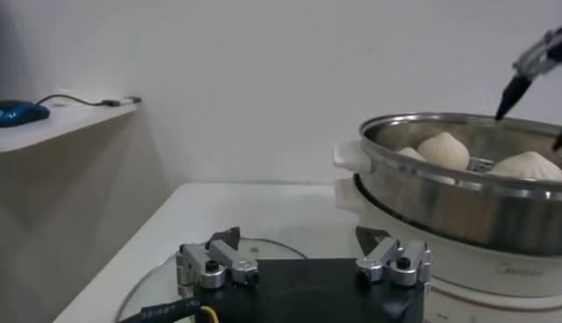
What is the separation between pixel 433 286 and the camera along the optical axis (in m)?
0.314

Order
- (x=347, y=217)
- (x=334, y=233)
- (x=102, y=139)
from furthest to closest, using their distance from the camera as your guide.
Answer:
(x=102, y=139) > (x=347, y=217) > (x=334, y=233)

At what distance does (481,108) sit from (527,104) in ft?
0.308

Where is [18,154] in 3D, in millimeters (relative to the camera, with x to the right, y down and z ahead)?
(-714, -27, 767)

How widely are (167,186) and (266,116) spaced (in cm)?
33.6

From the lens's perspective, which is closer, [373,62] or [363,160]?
[363,160]

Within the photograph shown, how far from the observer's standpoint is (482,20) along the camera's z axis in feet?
1.904

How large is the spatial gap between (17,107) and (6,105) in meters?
0.013

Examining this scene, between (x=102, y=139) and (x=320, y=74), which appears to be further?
(x=102, y=139)

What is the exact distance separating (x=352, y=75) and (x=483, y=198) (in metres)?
0.450

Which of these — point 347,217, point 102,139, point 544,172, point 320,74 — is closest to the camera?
point 544,172

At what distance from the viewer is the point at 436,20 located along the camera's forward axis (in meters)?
0.589

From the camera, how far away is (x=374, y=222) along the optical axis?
361 millimetres

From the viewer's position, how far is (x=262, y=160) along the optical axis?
0.734m

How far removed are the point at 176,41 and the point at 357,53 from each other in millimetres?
405

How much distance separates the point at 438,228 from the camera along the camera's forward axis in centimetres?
28.6

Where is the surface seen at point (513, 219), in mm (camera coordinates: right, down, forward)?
(203, 49, 253)

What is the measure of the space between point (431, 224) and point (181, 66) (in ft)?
1.999

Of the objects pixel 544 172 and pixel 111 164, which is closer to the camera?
pixel 544 172

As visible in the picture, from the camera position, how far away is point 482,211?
0.852 ft

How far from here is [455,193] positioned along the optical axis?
0.266 m

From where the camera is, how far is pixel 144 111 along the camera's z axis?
709 millimetres

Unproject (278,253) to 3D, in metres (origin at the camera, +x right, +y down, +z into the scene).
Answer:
(-0.008, 0.148, 0.481)
